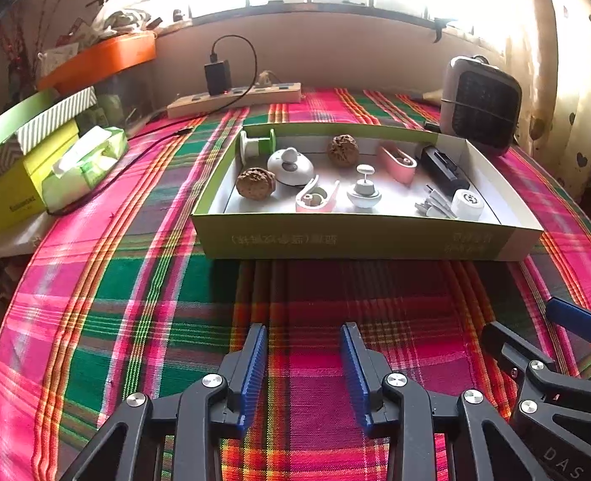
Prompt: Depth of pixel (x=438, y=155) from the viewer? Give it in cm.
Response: Relative to the camera, pixel (x=438, y=155) sits at a depth of 21.2 centimetres.

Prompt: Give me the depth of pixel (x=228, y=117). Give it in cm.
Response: Pixel (x=228, y=117) has a depth from the camera of 37.6 centimetres.

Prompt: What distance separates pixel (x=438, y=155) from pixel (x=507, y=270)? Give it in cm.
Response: The vector from pixel (x=438, y=155) to pixel (x=507, y=270) has a length of 12.4 centimetres.

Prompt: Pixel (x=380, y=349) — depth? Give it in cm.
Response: The camera sees pixel (x=380, y=349) at a depth of 11.6 centimetres.

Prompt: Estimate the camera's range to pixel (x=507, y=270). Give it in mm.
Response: The depth of pixel (x=507, y=270) is 145 millimetres.

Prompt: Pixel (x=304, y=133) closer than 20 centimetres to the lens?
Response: No.

